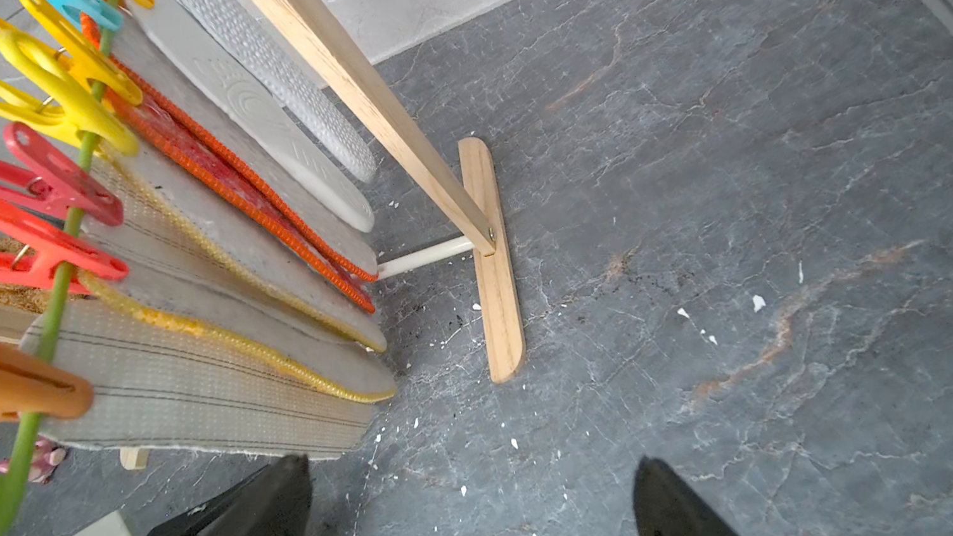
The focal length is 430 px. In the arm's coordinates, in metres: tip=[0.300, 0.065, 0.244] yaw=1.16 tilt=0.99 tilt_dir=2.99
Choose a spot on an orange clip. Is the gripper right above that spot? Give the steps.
Orange clip: pixel (7, 384)
Where the gripper would land: (605, 475)
Offset right in the image ≈ -0.141 m
Offset up in the image ≈ 0.021 m
Image right, in the arm's axes = (cos(yaw), sin(yaw)) = (cos(1.16), sin(1.16)) = (0.399, 0.917)
Image up, in the arm's axes = (-sin(yaw), cos(yaw)) = (-0.917, 0.399)
Move = offset right × image right + offset up × image up = -0.141 × (0.399, 0.917) + 0.021 × (-0.917, 0.399) = (-0.076, -0.121) m
Target = tip + move = (0.300, 0.065) + (-0.076, -0.121) = (0.224, -0.056) m
Length of the move = √((-0.076)² + (-0.121)²) = 0.143 m
Lined up (within 0.02 m)? 0.143 ≥ 0.02, so no
